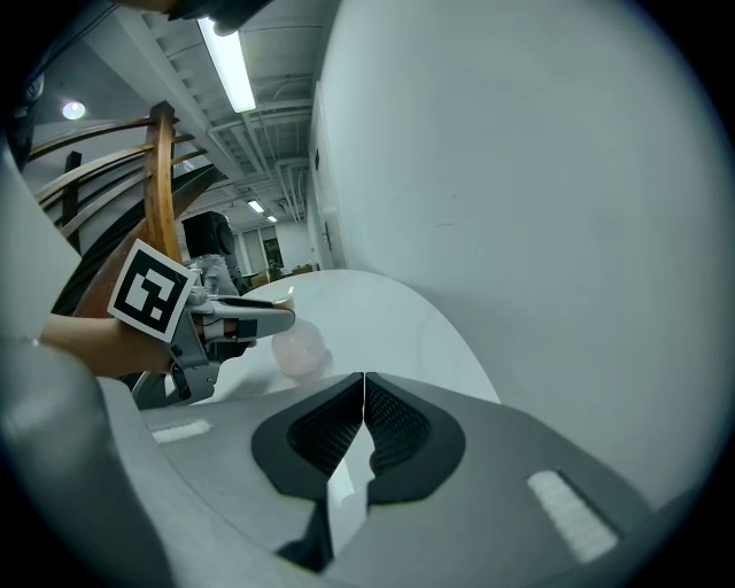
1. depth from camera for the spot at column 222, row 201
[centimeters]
264.4 centimetres
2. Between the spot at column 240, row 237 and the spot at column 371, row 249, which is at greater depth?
The spot at column 240, row 237
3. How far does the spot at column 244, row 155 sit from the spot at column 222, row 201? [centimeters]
144.1 centimetres
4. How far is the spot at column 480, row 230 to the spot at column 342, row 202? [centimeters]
86.9 centimetres
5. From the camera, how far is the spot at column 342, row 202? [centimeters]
93.3 centimetres
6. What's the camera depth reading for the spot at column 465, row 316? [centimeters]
31.7 centimetres
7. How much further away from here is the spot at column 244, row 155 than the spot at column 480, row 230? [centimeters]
152.3 centimetres
